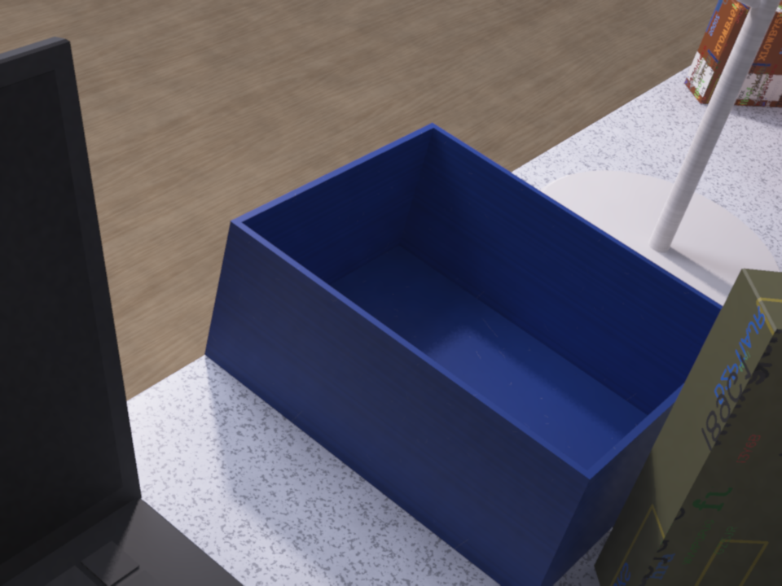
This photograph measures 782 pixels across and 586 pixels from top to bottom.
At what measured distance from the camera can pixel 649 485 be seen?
0.561 m

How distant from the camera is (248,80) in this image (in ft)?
7.358

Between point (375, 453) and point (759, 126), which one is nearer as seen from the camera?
point (375, 453)

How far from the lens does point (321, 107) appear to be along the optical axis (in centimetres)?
222.8

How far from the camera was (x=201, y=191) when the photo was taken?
197.6cm

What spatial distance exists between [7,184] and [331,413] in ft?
0.653

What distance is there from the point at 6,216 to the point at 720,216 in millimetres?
492

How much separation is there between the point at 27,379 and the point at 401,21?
2.099 m

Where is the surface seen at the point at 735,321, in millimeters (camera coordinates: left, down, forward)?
(-127, 10, 503)

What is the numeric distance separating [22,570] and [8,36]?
1.797 meters

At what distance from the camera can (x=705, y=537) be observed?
548mm

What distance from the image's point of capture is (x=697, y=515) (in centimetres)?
53.8

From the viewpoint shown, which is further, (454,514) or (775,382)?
(454,514)

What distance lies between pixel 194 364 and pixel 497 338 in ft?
0.530

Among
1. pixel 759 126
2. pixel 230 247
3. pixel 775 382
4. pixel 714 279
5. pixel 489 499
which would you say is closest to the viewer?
pixel 775 382

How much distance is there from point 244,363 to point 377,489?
3.43 inches

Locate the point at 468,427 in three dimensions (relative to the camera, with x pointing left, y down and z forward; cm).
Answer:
(-3.2, 5.5, 56.3)

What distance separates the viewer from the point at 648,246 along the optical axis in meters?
0.792

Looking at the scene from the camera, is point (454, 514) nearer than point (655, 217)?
Yes

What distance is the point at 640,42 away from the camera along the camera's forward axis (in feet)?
8.817

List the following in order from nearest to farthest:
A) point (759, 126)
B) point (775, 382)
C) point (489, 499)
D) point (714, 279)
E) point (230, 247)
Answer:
point (775, 382) → point (489, 499) → point (230, 247) → point (714, 279) → point (759, 126)

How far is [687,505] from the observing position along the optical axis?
532 millimetres

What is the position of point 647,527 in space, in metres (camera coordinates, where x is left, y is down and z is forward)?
(-0.105, 0.096, 0.560)
